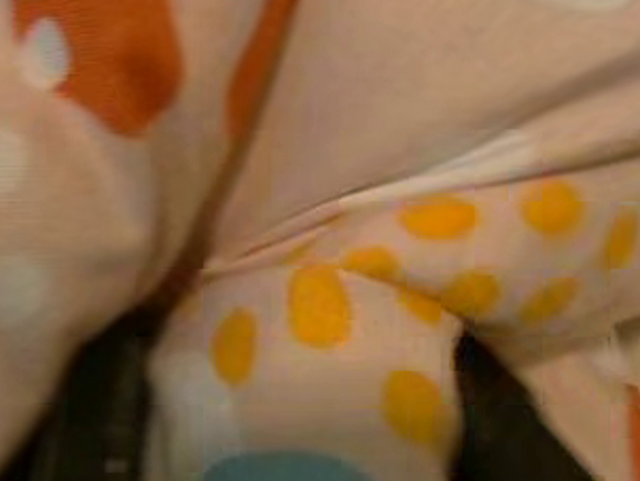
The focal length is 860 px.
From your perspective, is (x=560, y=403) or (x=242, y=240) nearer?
(x=242, y=240)

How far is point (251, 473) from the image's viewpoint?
0.069m

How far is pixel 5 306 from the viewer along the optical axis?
67 millimetres

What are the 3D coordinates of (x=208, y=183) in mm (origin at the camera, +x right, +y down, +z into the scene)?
(-11, -5, 82)

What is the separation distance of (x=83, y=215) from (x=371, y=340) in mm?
27

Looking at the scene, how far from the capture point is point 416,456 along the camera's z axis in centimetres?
7.3

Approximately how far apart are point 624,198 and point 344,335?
3.3 cm

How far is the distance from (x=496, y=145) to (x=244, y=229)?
0.025 metres

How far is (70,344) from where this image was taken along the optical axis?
2.92 inches

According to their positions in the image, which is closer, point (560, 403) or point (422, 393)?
point (422, 393)

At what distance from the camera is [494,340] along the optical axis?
0.091 metres

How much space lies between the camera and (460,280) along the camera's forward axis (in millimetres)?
81

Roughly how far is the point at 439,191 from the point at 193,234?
0.077 ft

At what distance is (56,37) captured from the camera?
0.225 feet

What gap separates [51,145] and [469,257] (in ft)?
0.127

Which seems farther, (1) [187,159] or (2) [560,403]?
(2) [560,403]

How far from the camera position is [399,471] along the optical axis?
72 millimetres

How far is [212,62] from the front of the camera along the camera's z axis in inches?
3.04

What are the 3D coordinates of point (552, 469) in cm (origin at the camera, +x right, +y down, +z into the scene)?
(1.9, 1.9, 7.6)

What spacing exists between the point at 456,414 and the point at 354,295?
0.046 feet

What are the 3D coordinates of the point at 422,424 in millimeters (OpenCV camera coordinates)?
(8, 16, 75)
